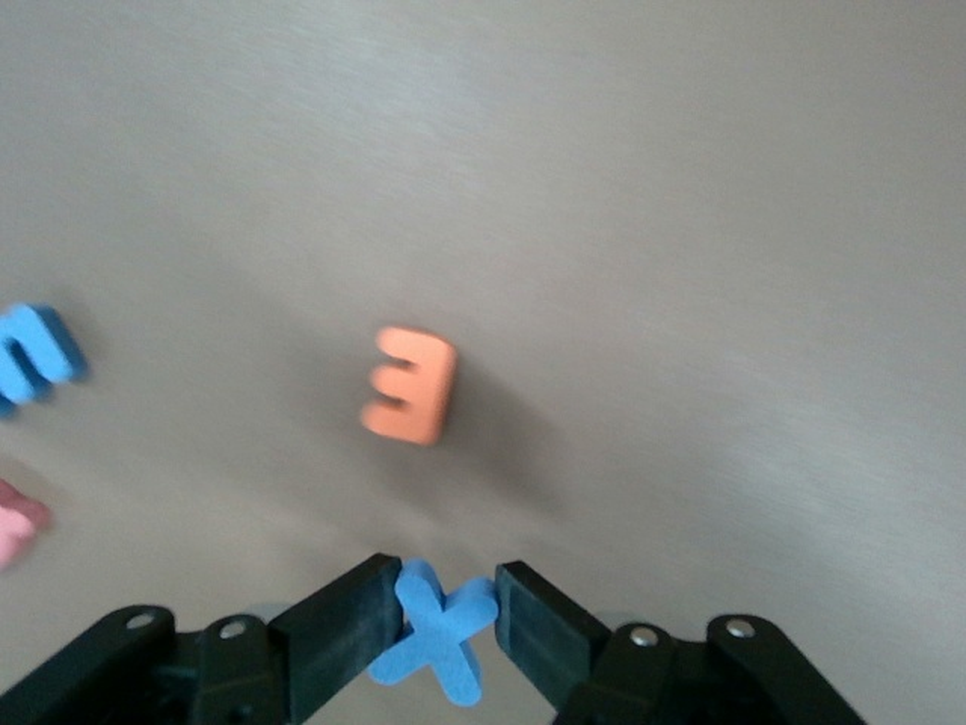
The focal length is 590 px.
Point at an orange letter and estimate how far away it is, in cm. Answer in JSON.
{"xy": [417, 384], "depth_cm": 17.0}
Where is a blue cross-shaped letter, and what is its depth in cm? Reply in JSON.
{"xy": [444, 620], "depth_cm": 13.5}
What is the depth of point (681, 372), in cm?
17.6
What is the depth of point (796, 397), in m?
0.18
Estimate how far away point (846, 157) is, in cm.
16.5
